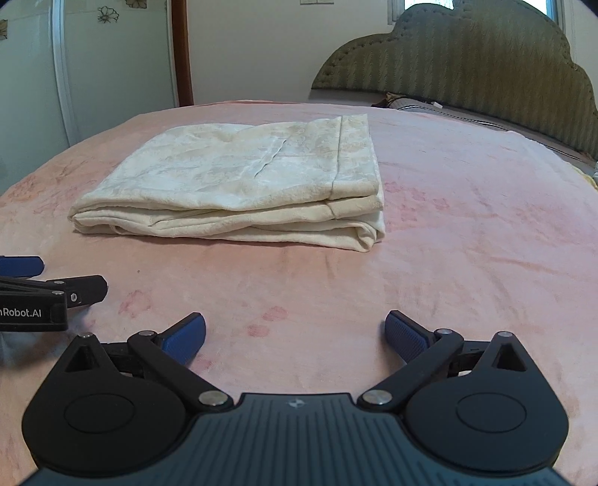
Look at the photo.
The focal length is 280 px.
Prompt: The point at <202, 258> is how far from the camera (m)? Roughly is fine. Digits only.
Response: 0.19

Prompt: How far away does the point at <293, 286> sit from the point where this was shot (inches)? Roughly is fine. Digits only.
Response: 7

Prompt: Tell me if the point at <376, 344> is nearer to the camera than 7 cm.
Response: No.

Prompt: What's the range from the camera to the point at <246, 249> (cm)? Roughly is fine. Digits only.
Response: 20

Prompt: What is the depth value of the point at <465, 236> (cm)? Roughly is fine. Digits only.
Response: 20

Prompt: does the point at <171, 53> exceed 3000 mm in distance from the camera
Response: No.

